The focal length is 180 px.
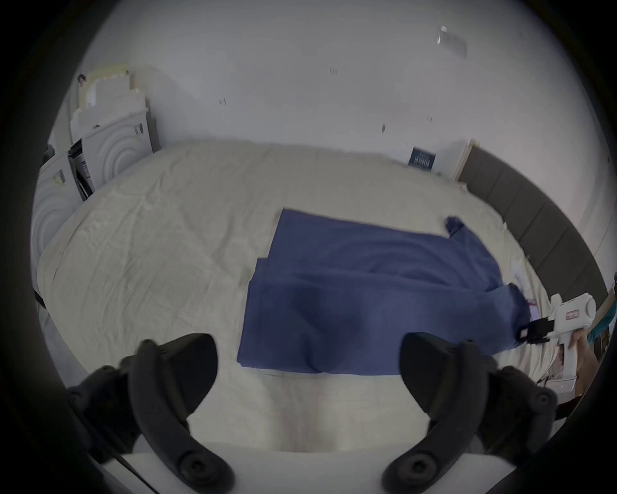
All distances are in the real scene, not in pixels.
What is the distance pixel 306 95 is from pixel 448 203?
0.894 metres

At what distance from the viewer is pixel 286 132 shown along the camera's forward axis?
36.66 inches

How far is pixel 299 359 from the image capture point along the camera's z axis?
0.205 m

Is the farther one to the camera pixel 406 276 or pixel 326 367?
pixel 406 276

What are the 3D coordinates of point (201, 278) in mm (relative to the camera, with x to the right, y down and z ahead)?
(-180, 52, 266)

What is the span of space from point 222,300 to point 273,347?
0.104 metres

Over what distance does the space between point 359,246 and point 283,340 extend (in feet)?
0.747

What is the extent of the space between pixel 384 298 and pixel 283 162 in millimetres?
596

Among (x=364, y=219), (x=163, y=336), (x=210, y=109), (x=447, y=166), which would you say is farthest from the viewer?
(x=447, y=166)

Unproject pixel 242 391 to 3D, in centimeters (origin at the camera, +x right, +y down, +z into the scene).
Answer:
(-8.1, 17.7, 16.8)

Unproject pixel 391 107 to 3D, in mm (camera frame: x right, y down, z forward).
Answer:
(465, -785, 757)

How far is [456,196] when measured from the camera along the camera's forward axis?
64.7cm

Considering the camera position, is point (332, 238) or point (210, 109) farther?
point (210, 109)

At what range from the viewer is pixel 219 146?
0.796 meters

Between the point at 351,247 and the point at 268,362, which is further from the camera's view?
the point at 351,247

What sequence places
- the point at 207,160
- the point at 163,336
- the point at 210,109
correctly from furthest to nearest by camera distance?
the point at 210,109
the point at 207,160
the point at 163,336

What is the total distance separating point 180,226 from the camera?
0.343 m

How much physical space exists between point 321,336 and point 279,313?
67 millimetres

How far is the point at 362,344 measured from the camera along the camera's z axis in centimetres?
22.6

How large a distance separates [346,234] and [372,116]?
88.0 centimetres

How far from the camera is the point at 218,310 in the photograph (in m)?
0.236

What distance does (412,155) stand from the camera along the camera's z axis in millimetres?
929

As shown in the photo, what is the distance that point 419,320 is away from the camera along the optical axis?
255 mm
